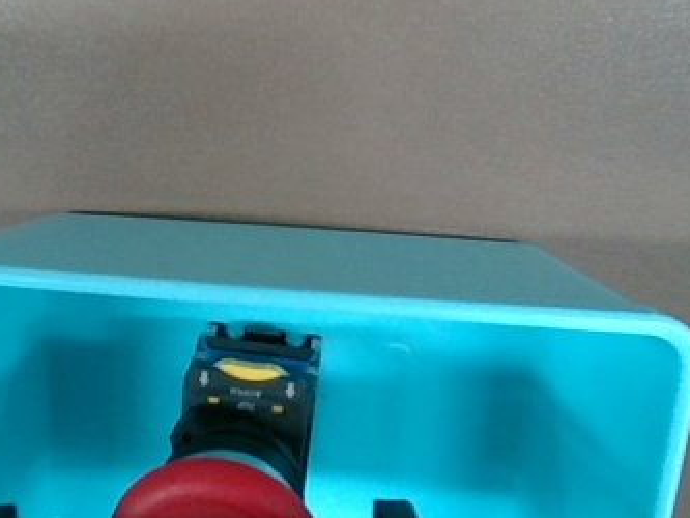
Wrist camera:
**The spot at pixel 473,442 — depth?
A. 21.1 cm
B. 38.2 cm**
A

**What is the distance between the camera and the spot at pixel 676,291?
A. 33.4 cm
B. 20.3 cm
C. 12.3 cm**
B

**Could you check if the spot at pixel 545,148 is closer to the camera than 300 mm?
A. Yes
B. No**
A

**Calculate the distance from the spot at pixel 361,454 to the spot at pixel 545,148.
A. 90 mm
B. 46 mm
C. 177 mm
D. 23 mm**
A

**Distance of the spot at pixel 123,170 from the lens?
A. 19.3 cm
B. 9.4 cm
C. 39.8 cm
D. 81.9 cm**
A

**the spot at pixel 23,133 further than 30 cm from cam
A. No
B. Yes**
A

